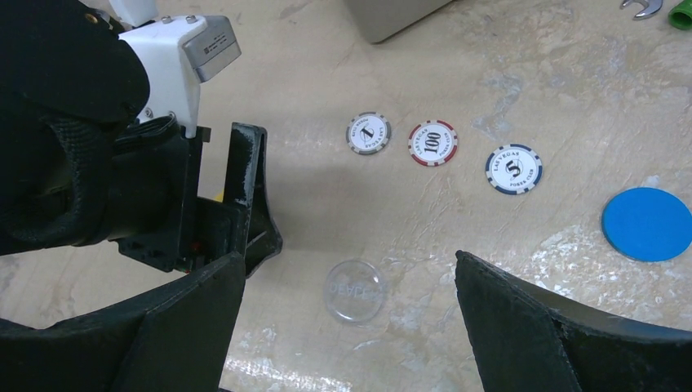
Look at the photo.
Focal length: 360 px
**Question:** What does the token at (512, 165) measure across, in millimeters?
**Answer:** 40mm, roughly.

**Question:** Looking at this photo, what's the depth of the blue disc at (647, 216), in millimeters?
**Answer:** That's 235mm.

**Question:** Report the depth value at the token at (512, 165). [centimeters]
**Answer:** Estimated at 27.0cm.

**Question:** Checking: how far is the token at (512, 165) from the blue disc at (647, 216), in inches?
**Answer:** Looks like 3.6in.

